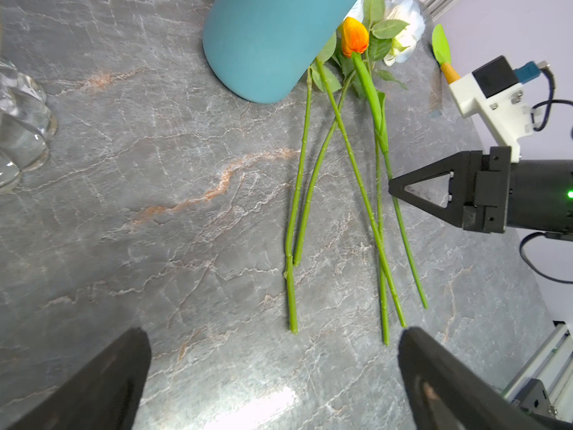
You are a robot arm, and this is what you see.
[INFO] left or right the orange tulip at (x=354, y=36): right
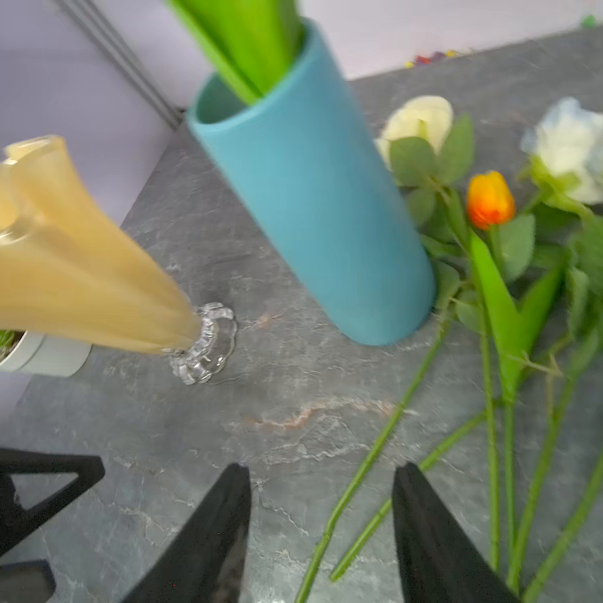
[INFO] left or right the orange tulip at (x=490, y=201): right
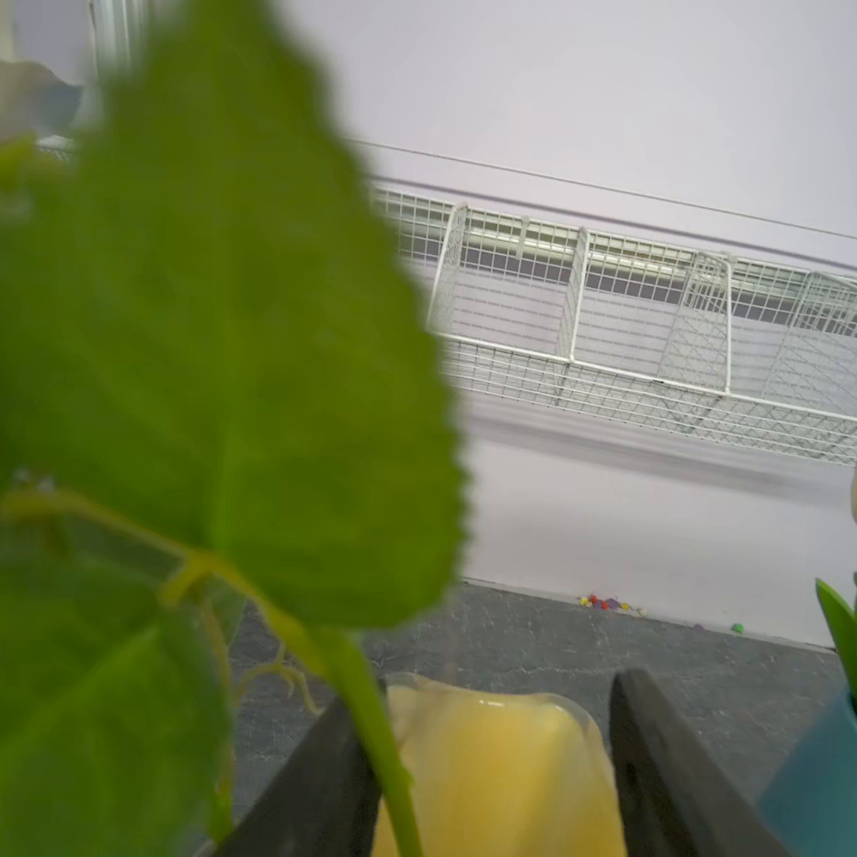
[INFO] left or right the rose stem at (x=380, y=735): left
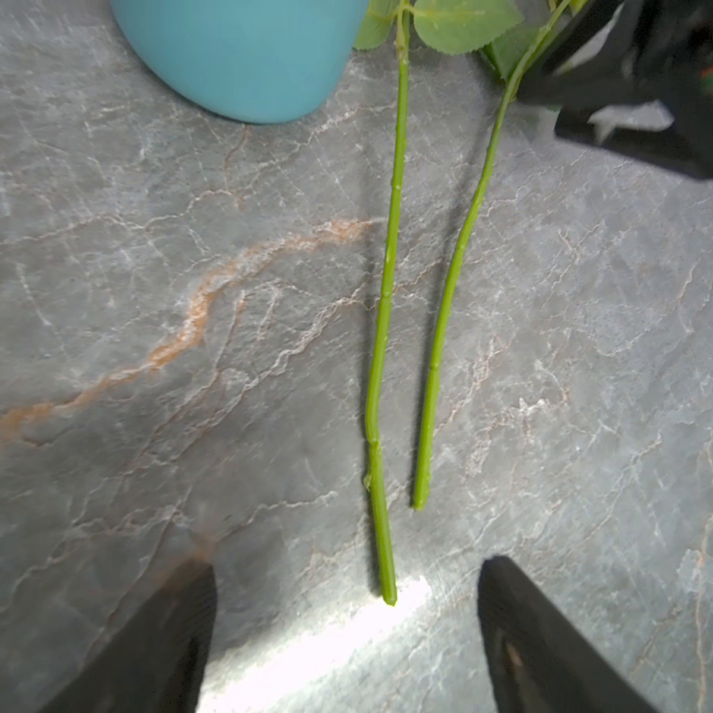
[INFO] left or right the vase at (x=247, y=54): left
